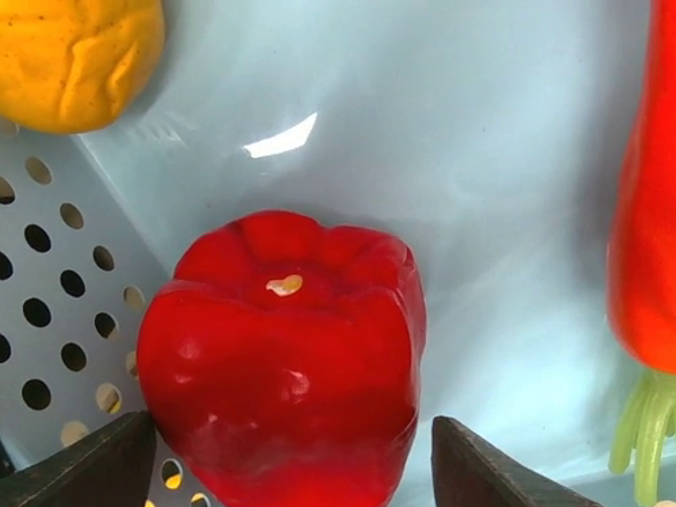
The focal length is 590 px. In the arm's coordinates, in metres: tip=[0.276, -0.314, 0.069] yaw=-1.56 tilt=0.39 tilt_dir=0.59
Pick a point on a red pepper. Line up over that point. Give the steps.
Red pepper: at (283, 327)
Going straight down, the gripper lands at: (292, 423)
Offset right in the image ≈ -0.001 m
Offset up in the image ≈ 0.030 m
Image right, in the arm's axes = (cos(yaw), sin(yaw)) = (cos(-1.56), sin(-1.56)) = (0.011, -1.000)
Image up, in the arm's axes = (-sin(yaw), cos(yaw)) = (1.000, 0.011)
Move = offset right × image right + offset up × image up = -0.001 × (0.011, -1.000) + 0.030 × (1.000, 0.011) = (0.030, 0.001) m
New position = tip + move = (0.276, -0.314) + (0.030, 0.001) = (0.306, -0.313) m
Distance to move = √(0.030² + 0.001²) = 0.030 m
Lined up to begin with (within 0.02 m)? 0.030 ≥ 0.02, so no
